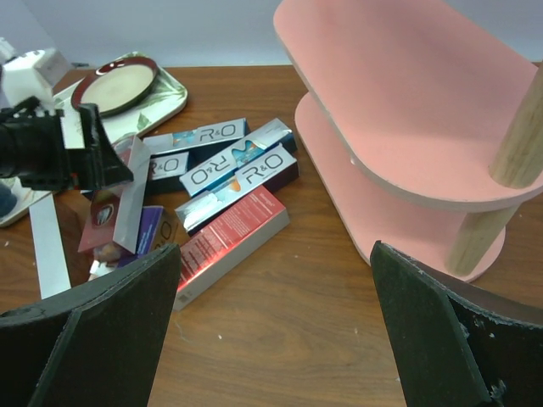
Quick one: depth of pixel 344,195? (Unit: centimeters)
45.2 cm.
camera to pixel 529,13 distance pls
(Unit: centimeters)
53.7 cm.
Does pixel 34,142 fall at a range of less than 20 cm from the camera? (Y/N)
N.
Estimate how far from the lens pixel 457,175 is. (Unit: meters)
0.243 m.
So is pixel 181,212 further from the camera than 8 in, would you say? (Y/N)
Y.
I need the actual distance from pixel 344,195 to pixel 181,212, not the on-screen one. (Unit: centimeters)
23.1 cm.
